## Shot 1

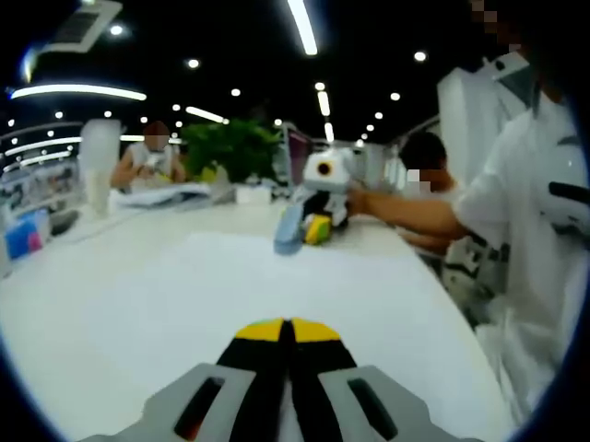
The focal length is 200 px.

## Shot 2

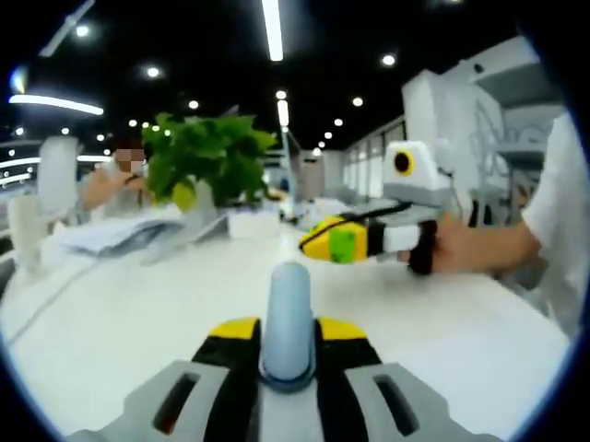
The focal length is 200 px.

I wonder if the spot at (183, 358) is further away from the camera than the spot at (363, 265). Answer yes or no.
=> No.
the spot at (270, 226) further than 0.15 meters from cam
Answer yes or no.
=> Yes.
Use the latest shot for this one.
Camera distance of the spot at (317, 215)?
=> The depth is 0.425 meters.
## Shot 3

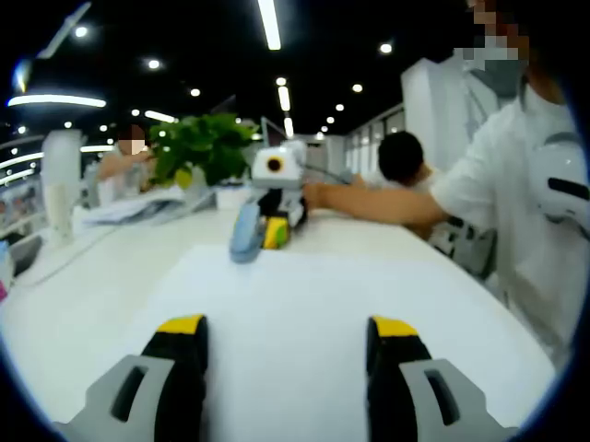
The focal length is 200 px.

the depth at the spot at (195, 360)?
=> I'd say 0.064 meters.
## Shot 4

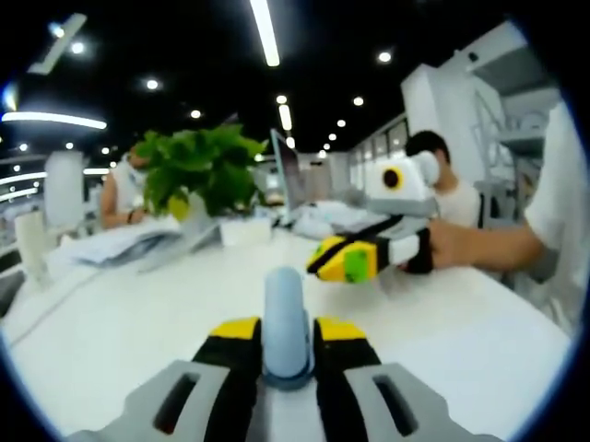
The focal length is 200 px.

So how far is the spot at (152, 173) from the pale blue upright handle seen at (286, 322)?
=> Roughly 0.394 meters.
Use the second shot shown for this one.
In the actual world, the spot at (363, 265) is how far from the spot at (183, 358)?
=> It comes to 0.229 meters.
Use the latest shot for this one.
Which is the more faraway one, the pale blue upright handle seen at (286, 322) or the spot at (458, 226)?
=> That would be the spot at (458, 226).
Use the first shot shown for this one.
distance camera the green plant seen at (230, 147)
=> The depth is 0.486 meters.
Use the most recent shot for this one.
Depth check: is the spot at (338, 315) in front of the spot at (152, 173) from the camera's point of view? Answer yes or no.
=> Yes.
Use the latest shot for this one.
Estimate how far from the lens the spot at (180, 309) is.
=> The depth is 0.155 meters.
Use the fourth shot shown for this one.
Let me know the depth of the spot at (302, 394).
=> Roughly 0.078 meters from the viewpoint.
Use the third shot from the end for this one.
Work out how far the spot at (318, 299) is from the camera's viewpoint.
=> The camera is 0.171 meters from the spot at (318, 299).
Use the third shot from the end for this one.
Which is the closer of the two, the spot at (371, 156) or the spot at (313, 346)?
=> The spot at (313, 346) is in front.
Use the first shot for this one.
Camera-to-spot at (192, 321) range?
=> About 0.113 meters from the camera.
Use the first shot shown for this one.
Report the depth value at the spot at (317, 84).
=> The spot at (317, 84) sits about 3.156 meters away.
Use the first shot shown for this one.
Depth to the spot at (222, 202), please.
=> Close to 0.549 meters.
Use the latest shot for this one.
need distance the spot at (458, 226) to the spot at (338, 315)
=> It's about 0.215 meters.
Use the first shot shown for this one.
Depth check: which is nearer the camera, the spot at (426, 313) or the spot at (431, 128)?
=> The nearer one is the spot at (426, 313).
